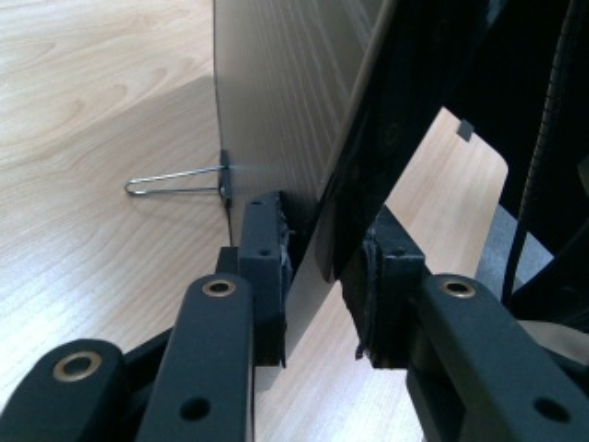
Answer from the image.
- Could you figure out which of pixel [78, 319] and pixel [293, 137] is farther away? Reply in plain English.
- Looks like pixel [78, 319].
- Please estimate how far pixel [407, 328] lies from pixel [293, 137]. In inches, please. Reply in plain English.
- Roughly 2.0 in.
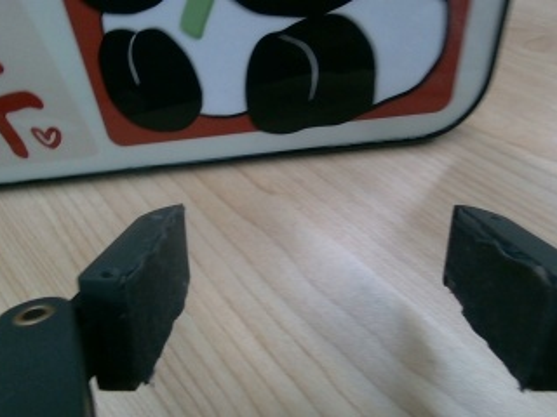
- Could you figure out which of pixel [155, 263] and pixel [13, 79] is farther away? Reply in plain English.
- Looks like pixel [13, 79].
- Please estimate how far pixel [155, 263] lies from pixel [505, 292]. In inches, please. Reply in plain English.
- Roughly 2.8 in.
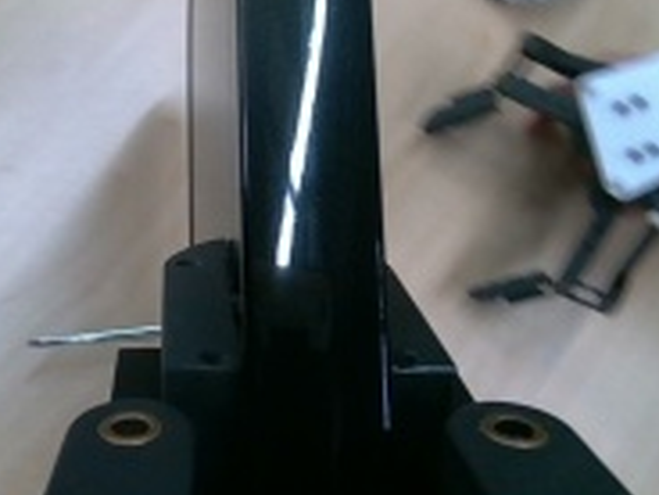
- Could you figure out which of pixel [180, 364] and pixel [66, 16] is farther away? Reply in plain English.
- Looks like pixel [66, 16].
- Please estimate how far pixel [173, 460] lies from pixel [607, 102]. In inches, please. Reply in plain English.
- Roughly 13.2 in.
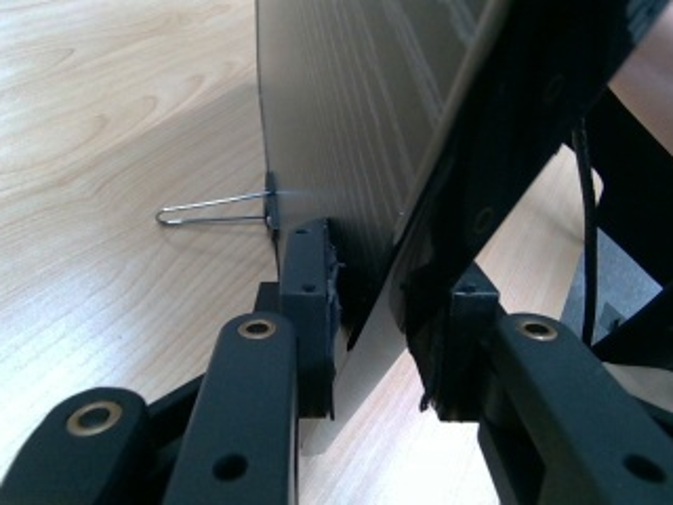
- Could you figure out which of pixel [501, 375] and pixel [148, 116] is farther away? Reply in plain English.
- Looks like pixel [148, 116].
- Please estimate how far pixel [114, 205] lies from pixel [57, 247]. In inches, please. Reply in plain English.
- Roughly 1.6 in.
